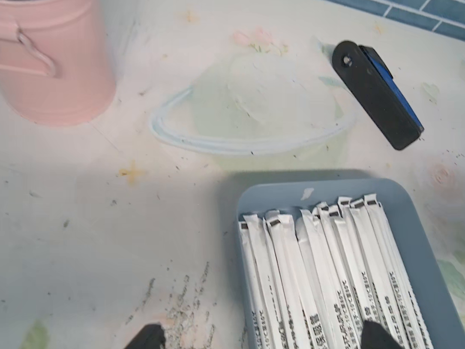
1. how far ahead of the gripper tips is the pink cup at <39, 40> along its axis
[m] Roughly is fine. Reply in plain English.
For the fingertips to be even with the pink cup at <39, 40>, the arm must advance 0.14 metres.
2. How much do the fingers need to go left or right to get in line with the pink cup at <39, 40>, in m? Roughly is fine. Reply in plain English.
Measured sideways from the fingers, the position of the pink cup at <39, 40> is 0.14 metres left.
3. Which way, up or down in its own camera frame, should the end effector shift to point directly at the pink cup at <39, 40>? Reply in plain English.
In the gripper's camera frame, the direction toward the pink cup at <39, 40> is up.
